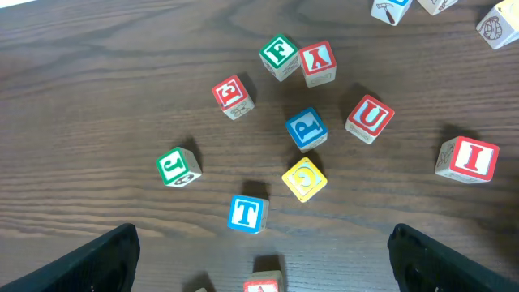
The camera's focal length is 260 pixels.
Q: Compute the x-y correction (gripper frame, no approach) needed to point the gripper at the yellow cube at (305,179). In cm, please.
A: The in-plane displacement from the gripper axis to the yellow cube at (305,179) amounts to 3.9 centimeters to the right and 5.7 centimeters down.
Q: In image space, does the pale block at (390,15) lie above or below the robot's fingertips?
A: The pale block at (390,15) appears above the robot's fingertips in the 2D image.
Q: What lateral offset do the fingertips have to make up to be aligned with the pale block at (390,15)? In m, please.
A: The left/right gap between the gripper fingers and the pale block at (390,15) measures 0.131 meters to the right.
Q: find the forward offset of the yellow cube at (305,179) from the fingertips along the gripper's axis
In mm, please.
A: In the pointing direction, the distance still to close between the jaws and the yellow cube at (305,179) is 126 millimeters.
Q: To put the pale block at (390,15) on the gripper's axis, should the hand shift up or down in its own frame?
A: For pointing at the pale block at (390,15), the required vertical shift in the gripper frame is up.
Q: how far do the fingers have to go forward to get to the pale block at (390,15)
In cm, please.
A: The remaining forward travel before the fingers are even with the pale block at (390,15) is 22.5 centimeters.
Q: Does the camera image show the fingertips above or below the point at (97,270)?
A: The fingertips appear above the point at (97,270) in the camera image.
